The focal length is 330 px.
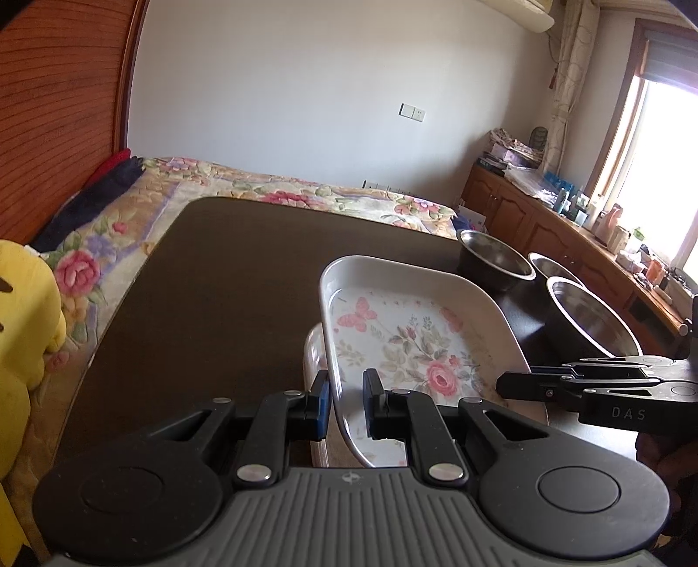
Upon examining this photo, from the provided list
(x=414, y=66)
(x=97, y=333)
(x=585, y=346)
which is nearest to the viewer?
(x=585, y=346)

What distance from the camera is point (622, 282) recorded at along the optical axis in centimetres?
107.1

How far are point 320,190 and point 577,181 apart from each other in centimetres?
165.1

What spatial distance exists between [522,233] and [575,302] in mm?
1524

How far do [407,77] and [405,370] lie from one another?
2.149 metres

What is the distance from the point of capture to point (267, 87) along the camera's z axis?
1611 millimetres

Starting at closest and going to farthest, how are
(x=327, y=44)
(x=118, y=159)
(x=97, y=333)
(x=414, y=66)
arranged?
(x=97, y=333) < (x=118, y=159) < (x=327, y=44) < (x=414, y=66)

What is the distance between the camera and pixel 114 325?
0.209 metres

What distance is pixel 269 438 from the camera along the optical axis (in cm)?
7.4

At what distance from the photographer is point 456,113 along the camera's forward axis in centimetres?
189.2

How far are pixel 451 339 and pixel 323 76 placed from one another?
201.5 centimetres

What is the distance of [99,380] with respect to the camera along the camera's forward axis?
0.170 metres

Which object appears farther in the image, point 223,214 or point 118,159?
point 118,159

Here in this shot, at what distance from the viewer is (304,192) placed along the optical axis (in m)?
1.272

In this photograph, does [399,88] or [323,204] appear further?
[399,88]

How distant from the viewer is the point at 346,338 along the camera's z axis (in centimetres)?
20.3

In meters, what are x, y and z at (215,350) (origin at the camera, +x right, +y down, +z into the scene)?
(-0.102, 0.032, 0.225)

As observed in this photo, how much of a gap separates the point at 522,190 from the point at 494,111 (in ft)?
2.407

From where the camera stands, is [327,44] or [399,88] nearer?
[327,44]

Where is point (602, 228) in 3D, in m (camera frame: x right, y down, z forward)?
(1.340, -0.425, 1.353)

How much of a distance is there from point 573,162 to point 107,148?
2.496m

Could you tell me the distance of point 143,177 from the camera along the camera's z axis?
0.907m

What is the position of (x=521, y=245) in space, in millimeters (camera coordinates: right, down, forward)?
(975, -358, 1713)
